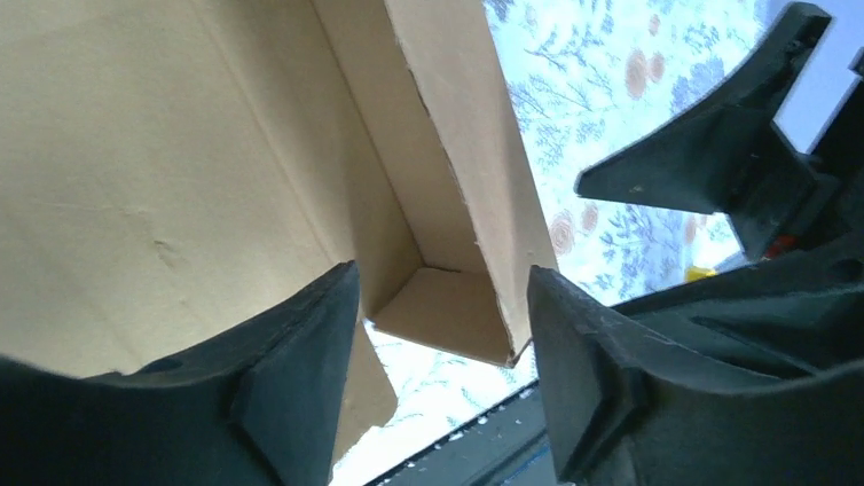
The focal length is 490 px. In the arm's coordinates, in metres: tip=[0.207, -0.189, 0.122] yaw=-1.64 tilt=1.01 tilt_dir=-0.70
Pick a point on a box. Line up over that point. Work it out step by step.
Box: pixel (240, 131)
Spot straight below the gripper: (285, 235)
Error right in the picture ~ -0.018 m
Error up in the picture ~ 0.047 m
Picture right, in the arm's axes = (cos(yaw), sin(yaw)) = (cos(-1.64), sin(-1.64)) = (-0.069, -0.998)
Picture up, in the arm's axes = (-sin(yaw), cos(yaw)) = (0.998, -0.069)
Move = error right * picture right + error up * picture up = -0.018 * (-0.069, -0.998) + 0.047 * (0.998, -0.069) = (0.048, 0.015) m
New position = tip + move = (0.207, -0.189) + (0.048, 0.015) = (0.255, -0.174) m
Distance to move = sqrt(0.048**2 + 0.015**2) = 0.050 m
Lined up before the move (within 0.02 m)? 0.050 >= 0.02, so no
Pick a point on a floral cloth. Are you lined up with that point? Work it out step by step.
Floral cloth: pixel (628, 18)
Spot straight below the gripper: (285, 235)
Error right in the picture ~ 0.309 m
Error up in the picture ~ 0.154 m
Picture right, in the arm's axes = (cos(yaw), sin(yaw)) = (cos(-1.64), sin(-1.64)) = (-0.069, -0.998)
Picture up, in the arm's axes = (-sin(yaw), cos(yaw)) = (0.998, -0.069)
Move = error right * picture right + error up * picture up = 0.309 * (-0.069, -0.998) + 0.154 * (0.998, -0.069) = (0.132, -0.319) m
New position = tip + move = (0.207, -0.189) + (0.132, -0.319) = (0.339, -0.508) m
Distance to move = sqrt(0.132**2 + (-0.319)**2) = 0.345 m
Lined up (within 0.02 m)? 0.345 >= 0.02, so no
